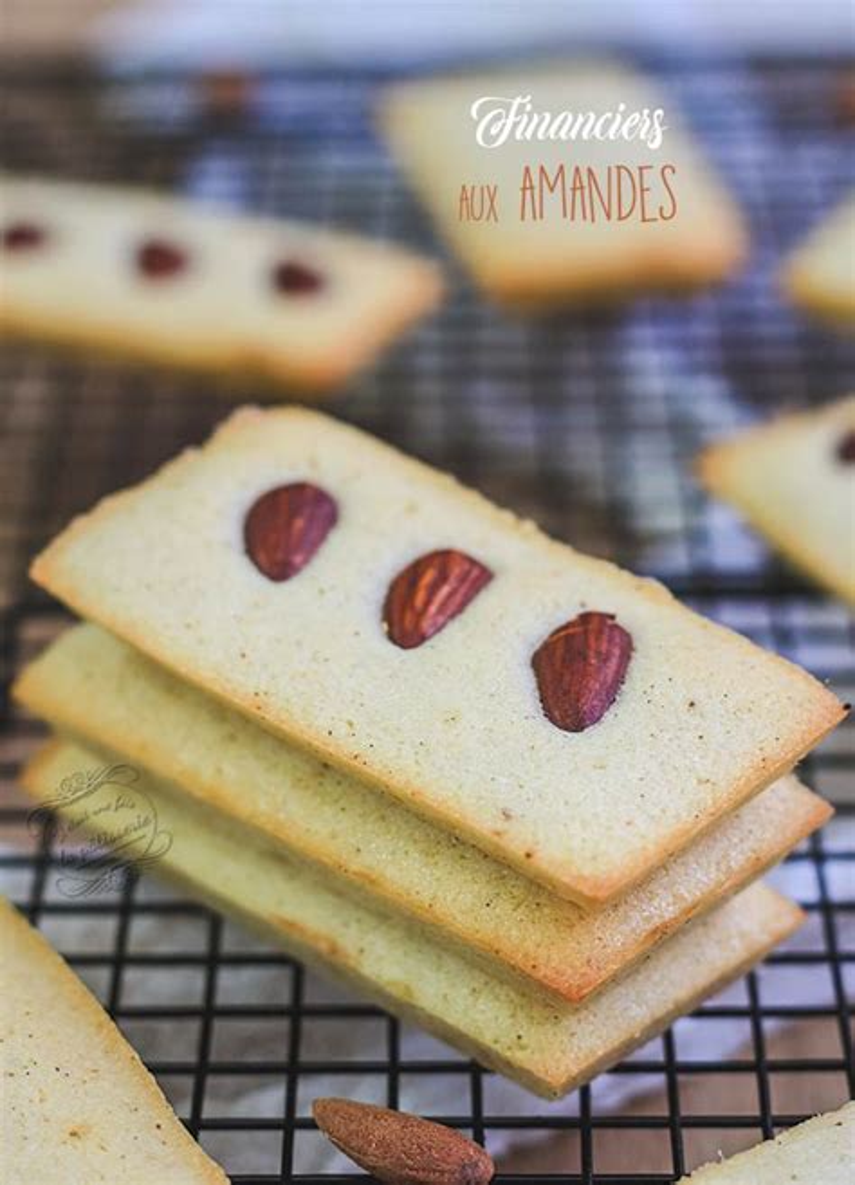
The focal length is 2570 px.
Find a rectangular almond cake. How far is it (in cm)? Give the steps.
Pixel: (439, 648)
Opposite edges: (98, 507), (769, 783)
Apparent span = sqrt((769 - 98)^2 + (783 - 507)^2) = 726 px
Actual span: about 8.3 cm
Distance = focal length * actual span / apparent span = 2570 * 8.3 / 726 = 29.4 cm
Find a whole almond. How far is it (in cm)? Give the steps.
Pixel: (581, 670)
Opposite edges: (558, 727), (605, 614)
Apparent span = sqrt((605 - 558)^2 + (727 - 614)^2) = 122 px
Actual span: about 1.4 cm
Distance = focal length * actual span / apparent span = 2570 * 1.4 / 122 = 29.5 cm
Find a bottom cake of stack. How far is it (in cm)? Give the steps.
Pixel: (397, 942)
Opposite edges: (29, 790), (684, 1012)
Apparent span = sqrt((684 - 29)^2 + (1012 - 790)^2) = 692 px
Actual span: about 8.0 cm
Distance = focal length * actual span / apparent span = 2570 * 8.0 / 692 = 29.7 cm
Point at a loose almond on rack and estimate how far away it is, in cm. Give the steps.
Pixel: (401, 1146)
Opposite edges: (312, 1113), (491, 1175)
Apparent span = sqrt((491 - 312)^2 + (1175 - 1113)^2) = 189 px
Actual span: about 2.1 cm
Distance = focal length * actual span / apparent span = 2570 * 2.1 / 189 = 28.6 cm
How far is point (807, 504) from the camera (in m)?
0.364
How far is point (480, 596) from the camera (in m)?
0.301
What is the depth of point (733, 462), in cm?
37.6
